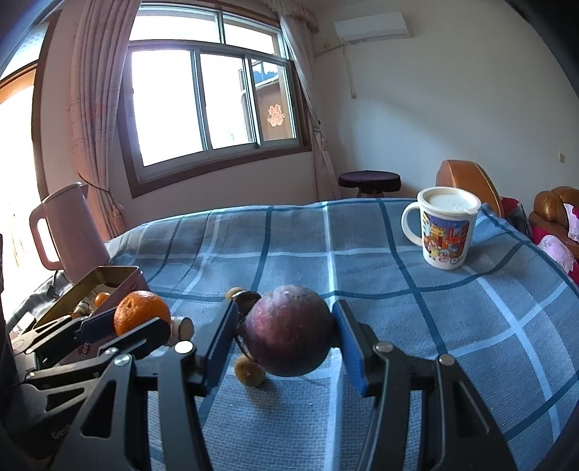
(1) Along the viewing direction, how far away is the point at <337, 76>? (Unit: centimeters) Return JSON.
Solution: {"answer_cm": 192.4}
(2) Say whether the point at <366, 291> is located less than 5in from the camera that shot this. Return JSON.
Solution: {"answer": false}
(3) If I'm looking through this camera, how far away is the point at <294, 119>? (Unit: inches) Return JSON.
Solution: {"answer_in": 82.2}
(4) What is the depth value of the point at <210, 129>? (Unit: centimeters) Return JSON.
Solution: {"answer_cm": 142.7}
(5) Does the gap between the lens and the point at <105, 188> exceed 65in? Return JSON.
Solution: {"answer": false}
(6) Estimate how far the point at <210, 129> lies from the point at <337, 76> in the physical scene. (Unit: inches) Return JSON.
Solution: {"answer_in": 65.8}
